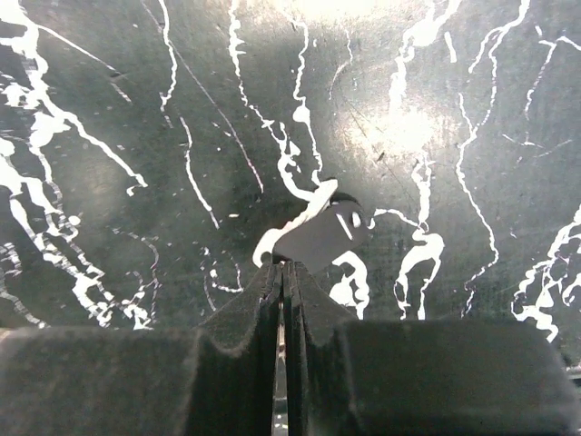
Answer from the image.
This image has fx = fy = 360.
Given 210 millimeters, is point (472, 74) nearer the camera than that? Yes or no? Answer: yes
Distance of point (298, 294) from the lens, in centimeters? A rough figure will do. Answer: 11 centimeters
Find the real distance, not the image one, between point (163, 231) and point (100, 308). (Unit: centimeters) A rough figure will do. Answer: 7 centimeters
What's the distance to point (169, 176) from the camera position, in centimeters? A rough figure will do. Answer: 16 centimeters
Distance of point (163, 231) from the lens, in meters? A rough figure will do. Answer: 0.18 meters
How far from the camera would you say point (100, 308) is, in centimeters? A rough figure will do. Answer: 20 centimeters
